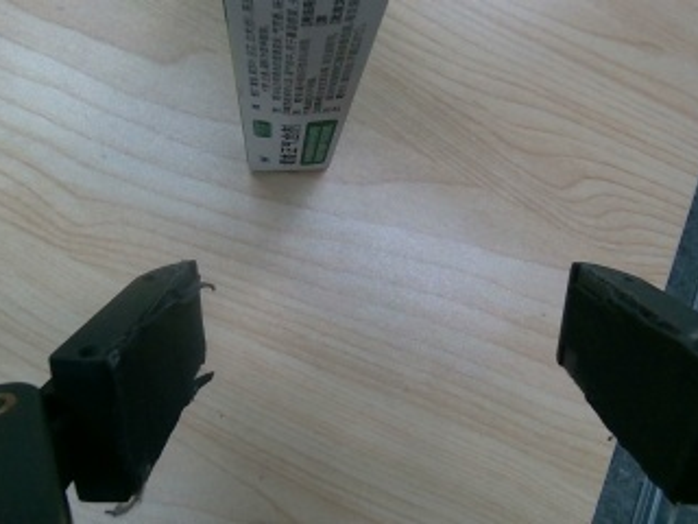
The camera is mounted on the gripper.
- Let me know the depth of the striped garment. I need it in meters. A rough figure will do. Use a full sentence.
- No striped garment in view, so I can't say.
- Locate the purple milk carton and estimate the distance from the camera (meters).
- No purple milk carton in view, so I can't say.
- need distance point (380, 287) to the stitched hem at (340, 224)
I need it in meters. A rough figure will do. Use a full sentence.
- I can't spot any stitched hem.
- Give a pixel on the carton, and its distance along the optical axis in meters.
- (304, 75), 0.10 m
